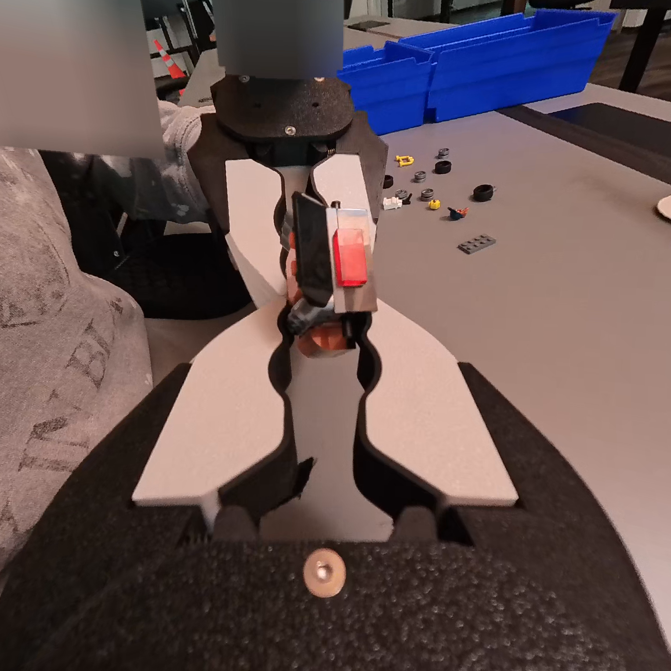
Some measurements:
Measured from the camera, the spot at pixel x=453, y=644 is 1.8 in away.
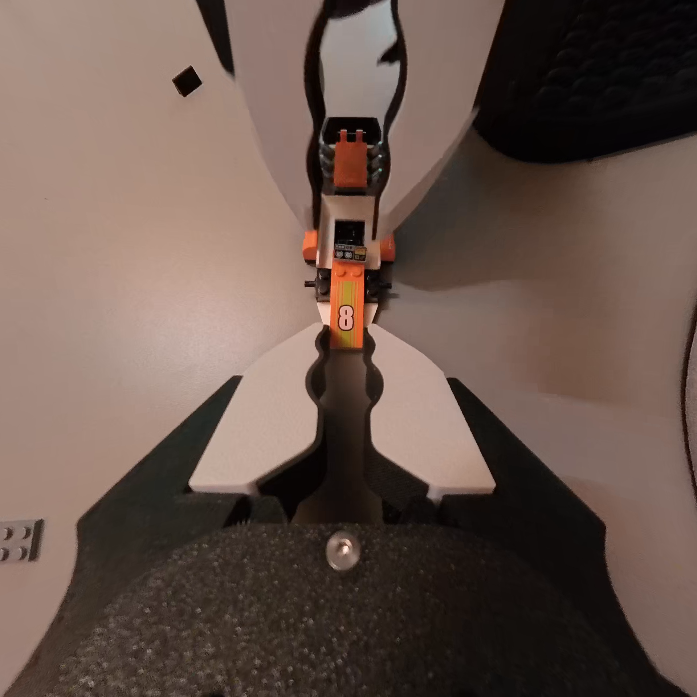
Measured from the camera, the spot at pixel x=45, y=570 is 5.1 in away.
